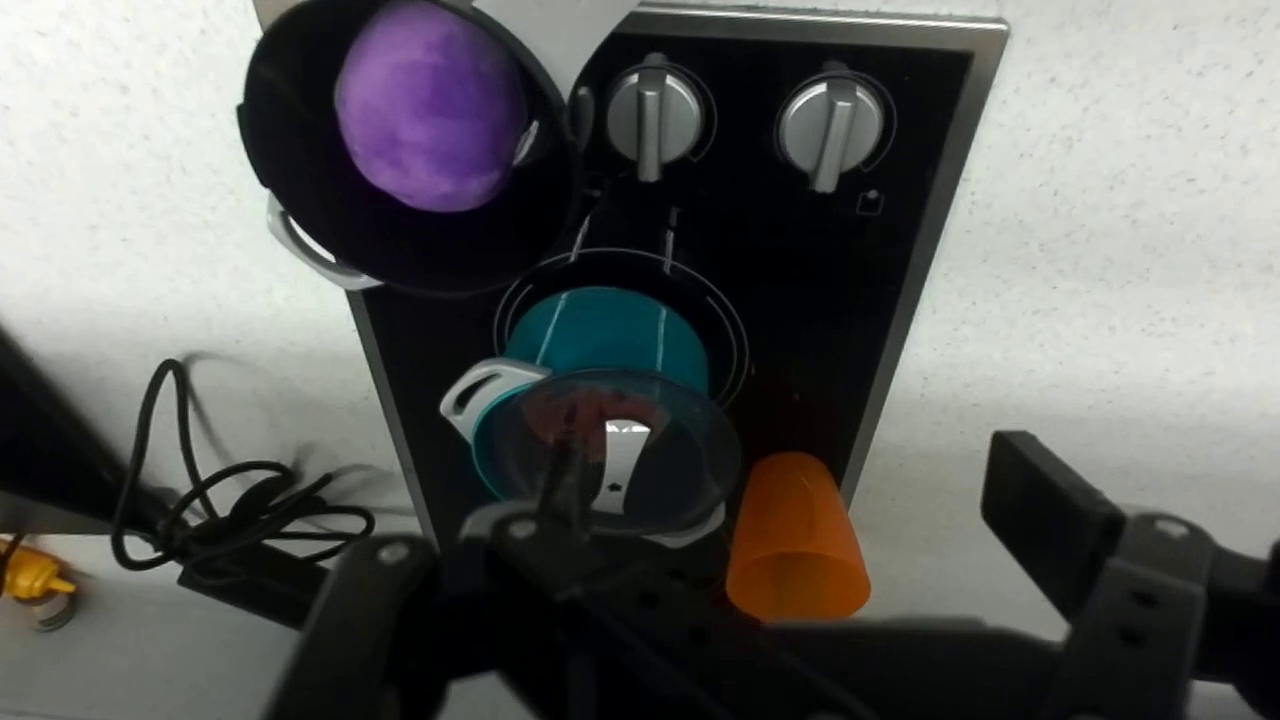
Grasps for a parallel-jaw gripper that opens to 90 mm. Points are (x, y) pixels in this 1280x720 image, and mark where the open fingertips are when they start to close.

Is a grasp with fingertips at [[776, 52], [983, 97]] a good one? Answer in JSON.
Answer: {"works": false, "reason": "slips"}

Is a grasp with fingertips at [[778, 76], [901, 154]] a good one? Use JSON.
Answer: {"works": true}

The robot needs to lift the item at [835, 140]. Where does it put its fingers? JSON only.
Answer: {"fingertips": [[754, 149], [907, 109]]}

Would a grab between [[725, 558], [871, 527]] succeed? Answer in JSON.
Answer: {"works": true}

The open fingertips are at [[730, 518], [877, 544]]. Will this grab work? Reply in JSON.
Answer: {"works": true}

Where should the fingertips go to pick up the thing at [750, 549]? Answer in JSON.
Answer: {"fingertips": [[717, 544], [875, 542]]}

